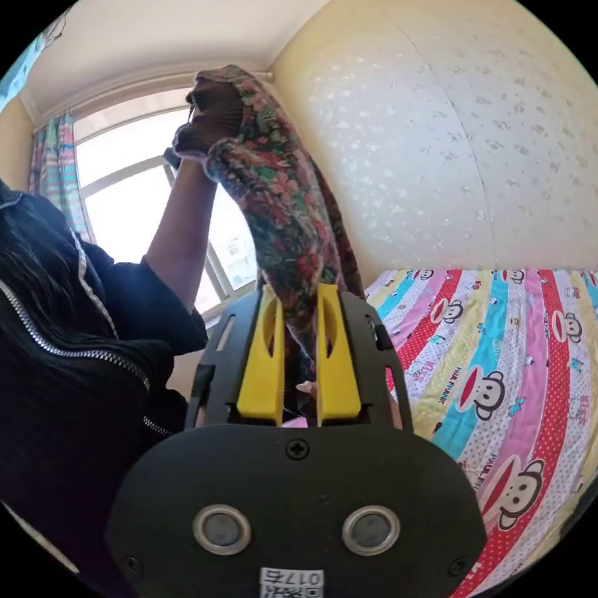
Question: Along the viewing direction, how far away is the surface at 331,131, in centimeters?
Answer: About 133.4 cm from the camera.

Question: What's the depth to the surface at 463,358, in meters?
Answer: Somewhere near 0.594 m.

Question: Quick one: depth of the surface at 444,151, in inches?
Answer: I'd say 33.4 in.

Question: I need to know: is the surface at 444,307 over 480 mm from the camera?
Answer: yes

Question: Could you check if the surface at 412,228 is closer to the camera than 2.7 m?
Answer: yes

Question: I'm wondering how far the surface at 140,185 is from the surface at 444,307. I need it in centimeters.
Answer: It's about 220.0 cm.

